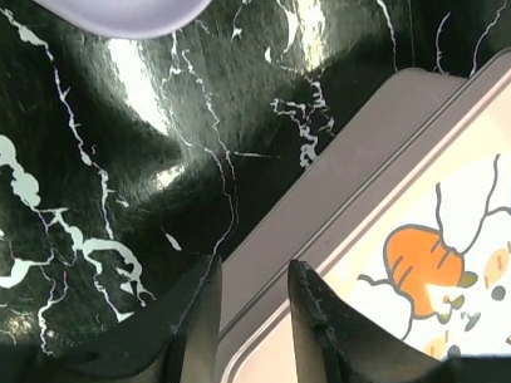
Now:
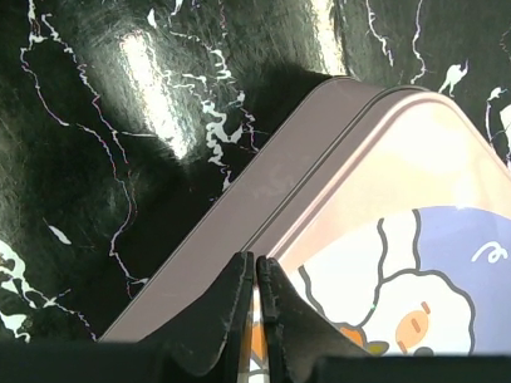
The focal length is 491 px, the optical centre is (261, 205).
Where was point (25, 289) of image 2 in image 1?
[139, 290]
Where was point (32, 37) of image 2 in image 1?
[172, 69]
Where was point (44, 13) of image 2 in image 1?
[184, 49]
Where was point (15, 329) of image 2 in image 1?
hidden
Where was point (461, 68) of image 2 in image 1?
hidden
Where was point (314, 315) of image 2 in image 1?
on the gripper
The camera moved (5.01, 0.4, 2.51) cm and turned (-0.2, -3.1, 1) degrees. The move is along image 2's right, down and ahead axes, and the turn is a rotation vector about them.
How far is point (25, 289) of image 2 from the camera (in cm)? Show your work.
Same point in image 1: (139, 290)
Lens distortion: small
With the camera's turn undone = (139, 290) rotated by (0.2, 3.1, -1) degrees = (168, 289)
Shift in x = 168 − 25 = 143 px
Pixels from centre = 168 − 261 = -93 px
Depth = (focal length × move right − pixels from centre × move ahead) / shift = (491 × 5.01 − (-93) × 2.51) / 143 = (2459.91 − (-233.43)) / 143 = 2693.34 / 143 = 18.8 cm
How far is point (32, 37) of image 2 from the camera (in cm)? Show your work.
Same point in image 1: (172, 69)
Lens distortion: small
With the camera's turn undone = (172, 69) rotated by (0.2, 3.1, -1) degrees = (197, 70)
Shift in x = 197 − 32 = 165 px
Pixels from centre = 197 − 261 = -64 px
Depth = (focal length × move right − pixels from centre × move ahead) / shift = (491 × 5.01 − (-64) × 2.51) / 165 = (2459.91 − (-160.64)) / 165 = 2620.55 / 165 = 15.9 cm
